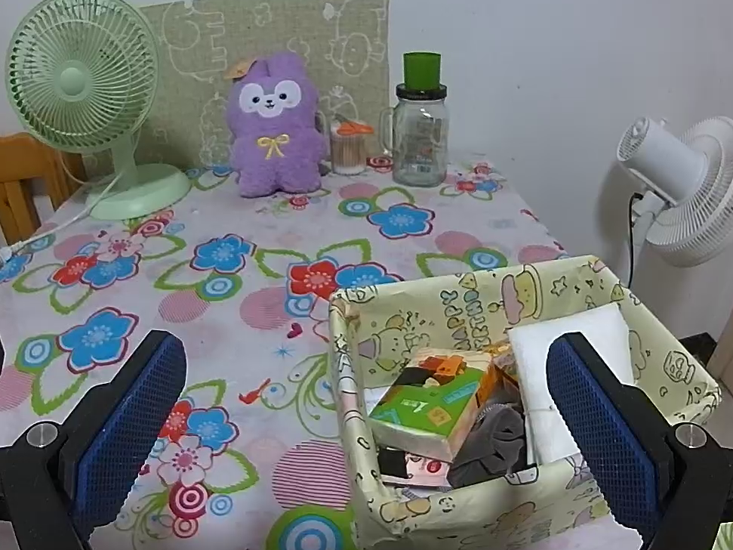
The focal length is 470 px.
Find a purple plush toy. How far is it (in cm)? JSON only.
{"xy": [278, 148], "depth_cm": 64.1}
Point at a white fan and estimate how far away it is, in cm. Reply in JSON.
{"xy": [701, 178], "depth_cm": 65.2}
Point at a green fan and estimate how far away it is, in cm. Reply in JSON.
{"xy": [81, 69], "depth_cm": 47.0}
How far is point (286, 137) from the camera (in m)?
0.645
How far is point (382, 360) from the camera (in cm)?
31.0
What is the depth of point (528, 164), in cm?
83.8
